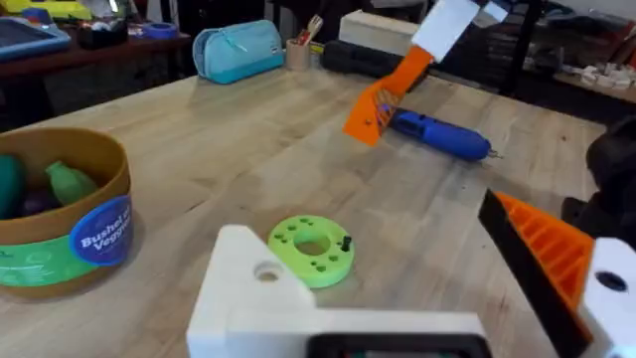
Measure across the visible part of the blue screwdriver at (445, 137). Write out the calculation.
Physical span ≈ 4.3 cm
Endpoints: (441, 150), (451, 124)
Apparent span = √((451 − 441)² + (150 − 124)²) = 28 px
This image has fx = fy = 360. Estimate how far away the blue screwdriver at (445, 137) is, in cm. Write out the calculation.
Distance = focal length × physical span ÷ apparent span = 360 × 4.3 ÷ 28 = 55.3 cm
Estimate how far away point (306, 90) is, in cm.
73.4
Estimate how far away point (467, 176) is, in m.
0.532
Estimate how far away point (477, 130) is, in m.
0.666
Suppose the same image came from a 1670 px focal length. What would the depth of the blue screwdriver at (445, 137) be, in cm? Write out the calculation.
Distance = focal length × physical span ÷ apparent span = 1670 × 4.3 ÷ 28 = 256.5 cm
